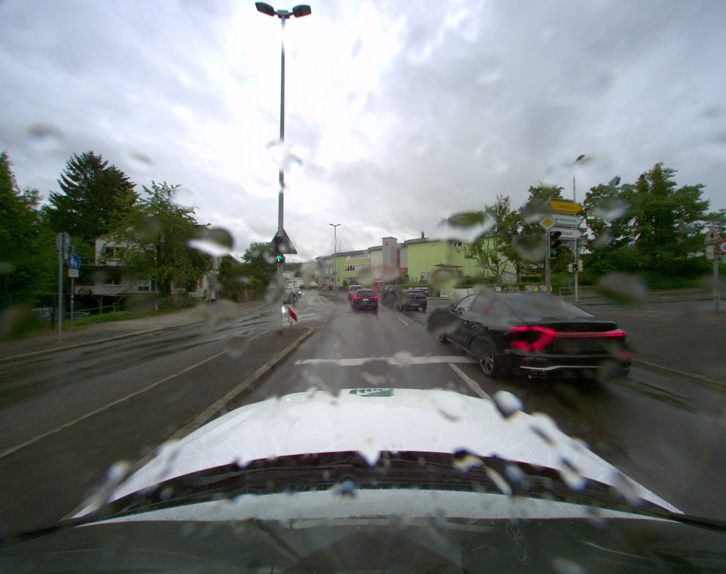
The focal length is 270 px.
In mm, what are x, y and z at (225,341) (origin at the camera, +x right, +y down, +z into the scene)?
(-4321, 1670, 8231)

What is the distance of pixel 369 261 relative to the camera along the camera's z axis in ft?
236

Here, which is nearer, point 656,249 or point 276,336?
point 276,336

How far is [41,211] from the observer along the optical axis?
9744 mm

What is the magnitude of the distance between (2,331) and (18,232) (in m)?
3.33

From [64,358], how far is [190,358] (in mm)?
3325

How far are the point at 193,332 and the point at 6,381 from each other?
18.9 ft

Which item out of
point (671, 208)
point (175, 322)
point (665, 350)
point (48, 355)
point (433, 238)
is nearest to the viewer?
point (665, 350)

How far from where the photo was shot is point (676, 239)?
3534 cm

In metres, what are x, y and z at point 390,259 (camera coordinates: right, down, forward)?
(4.81, -5.56, 59.76)

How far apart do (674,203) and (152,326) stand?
4797cm

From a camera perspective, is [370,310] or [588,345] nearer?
[588,345]

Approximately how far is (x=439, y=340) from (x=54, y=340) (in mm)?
11726

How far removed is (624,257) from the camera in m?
29.8

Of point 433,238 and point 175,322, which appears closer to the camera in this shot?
point 175,322

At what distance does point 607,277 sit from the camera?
3528 centimetres

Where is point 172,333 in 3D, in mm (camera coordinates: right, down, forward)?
(-7420, 1796, 10292)

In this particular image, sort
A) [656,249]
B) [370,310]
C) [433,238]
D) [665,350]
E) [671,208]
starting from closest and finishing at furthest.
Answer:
[665,350] < [370,310] < [671,208] < [656,249] < [433,238]

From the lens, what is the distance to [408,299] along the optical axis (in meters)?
17.9

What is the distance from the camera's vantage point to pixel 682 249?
31.7 meters

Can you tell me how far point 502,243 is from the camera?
43.6m

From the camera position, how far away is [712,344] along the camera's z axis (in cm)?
601

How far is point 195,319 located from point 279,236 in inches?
410
